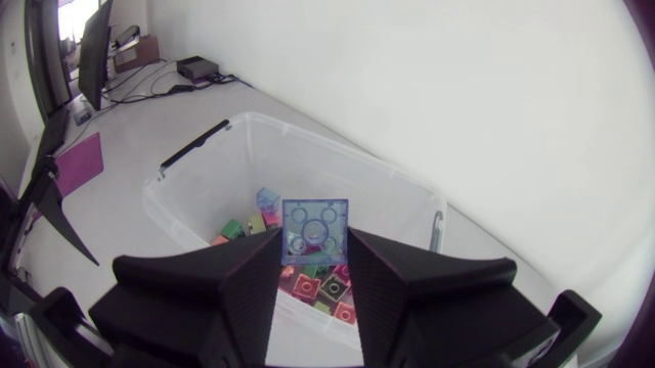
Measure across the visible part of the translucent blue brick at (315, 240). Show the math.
Physical size: about 3.0 cm
Edges: (315, 199), (315, 265)
Size in pixels = 265 - 199 = 66 px
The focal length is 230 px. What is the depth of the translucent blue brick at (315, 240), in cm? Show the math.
Depth = focal length * physical size / size in pixels = 230 * 3.0 / 66 = 10.5 cm
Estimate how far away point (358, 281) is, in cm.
7.9
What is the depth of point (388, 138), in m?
0.532
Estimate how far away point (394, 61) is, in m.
0.428
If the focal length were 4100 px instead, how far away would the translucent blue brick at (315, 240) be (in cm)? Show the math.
Depth = focal length * physical size / size in pixels = 4100 * 3.0 / 66 = 186.4 cm
